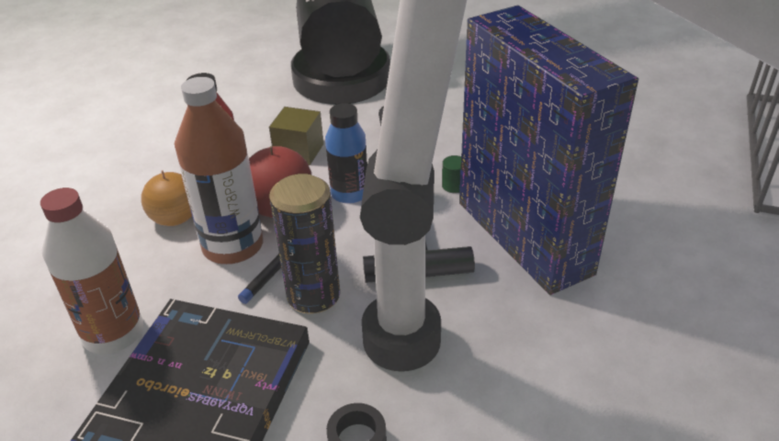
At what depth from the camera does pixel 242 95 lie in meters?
1.029

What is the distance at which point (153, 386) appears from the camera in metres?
0.619

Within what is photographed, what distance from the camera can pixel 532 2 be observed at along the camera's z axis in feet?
4.068

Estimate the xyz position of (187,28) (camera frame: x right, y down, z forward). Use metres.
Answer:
(-0.330, -0.315, 1.199)

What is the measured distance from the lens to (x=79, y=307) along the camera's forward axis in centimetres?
63.5

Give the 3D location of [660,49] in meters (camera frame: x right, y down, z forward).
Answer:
(0.408, -0.257, 1.100)

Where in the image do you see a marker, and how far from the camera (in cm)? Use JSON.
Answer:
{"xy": [260, 280], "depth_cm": 72.8}

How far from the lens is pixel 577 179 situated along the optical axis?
0.630 metres

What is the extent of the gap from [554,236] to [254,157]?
328 millimetres

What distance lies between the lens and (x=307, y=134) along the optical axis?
2.848 feet

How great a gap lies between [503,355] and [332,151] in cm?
29.0

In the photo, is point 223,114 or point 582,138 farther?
point 223,114

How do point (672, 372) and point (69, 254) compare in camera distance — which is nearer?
point (69, 254)

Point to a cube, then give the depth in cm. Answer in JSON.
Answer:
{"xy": [298, 131], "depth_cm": 86.7}

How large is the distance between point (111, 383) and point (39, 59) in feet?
2.314

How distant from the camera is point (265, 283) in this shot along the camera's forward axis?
73.5cm

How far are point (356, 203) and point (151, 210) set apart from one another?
224 mm

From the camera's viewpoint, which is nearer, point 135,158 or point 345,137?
point 345,137

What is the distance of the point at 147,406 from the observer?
1.979 ft
